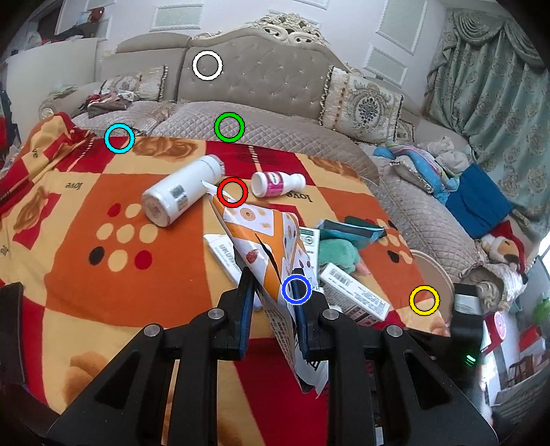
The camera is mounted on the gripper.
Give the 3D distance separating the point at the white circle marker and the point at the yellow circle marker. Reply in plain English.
A straight line from the point at the white circle marker to the point at the yellow circle marker would be 1.757 m long.

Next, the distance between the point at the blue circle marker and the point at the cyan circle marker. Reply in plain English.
From the point at the blue circle marker to the point at the cyan circle marker it is 0.682 m.

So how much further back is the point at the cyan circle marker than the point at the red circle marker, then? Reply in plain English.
The depth of the point at the cyan circle marker minus the depth of the point at the red circle marker comes out to 0.075 m.

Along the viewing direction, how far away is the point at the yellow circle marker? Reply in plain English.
As far as I can tell, the point at the yellow circle marker is 0.309 m from the camera.

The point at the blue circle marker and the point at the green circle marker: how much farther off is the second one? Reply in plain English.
The depth of the point at the green circle marker minus the depth of the point at the blue circle marker comes out to 0.927 m.

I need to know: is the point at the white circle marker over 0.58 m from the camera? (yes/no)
yes

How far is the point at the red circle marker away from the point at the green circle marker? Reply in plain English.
The point at the green circle marker lies at a distance from the point at the red circle marker of about 0.778 m.

